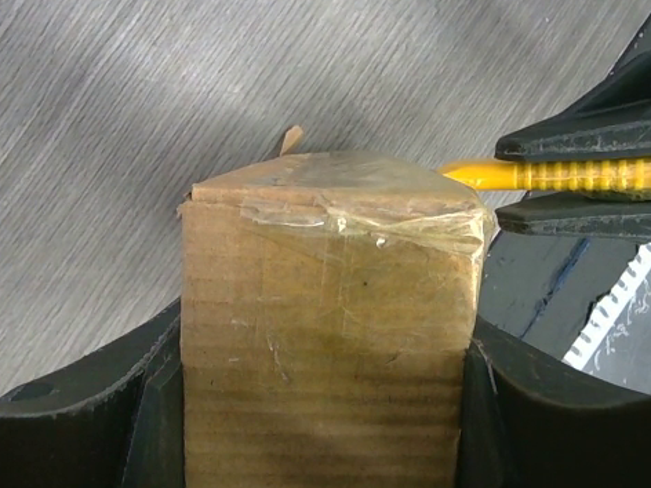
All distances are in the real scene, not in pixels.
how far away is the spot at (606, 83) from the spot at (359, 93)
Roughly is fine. 13 centimeters
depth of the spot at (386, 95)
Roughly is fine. 27 centimeters
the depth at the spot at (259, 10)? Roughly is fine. 24 centimeters
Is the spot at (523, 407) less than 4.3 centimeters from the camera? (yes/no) No
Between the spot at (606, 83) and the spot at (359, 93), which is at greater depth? The spot at (359, 93)
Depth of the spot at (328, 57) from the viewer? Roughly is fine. 26 centimeters
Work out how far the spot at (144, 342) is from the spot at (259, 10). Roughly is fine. 19 centimeters
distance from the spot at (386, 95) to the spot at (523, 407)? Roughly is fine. 23 centimeters
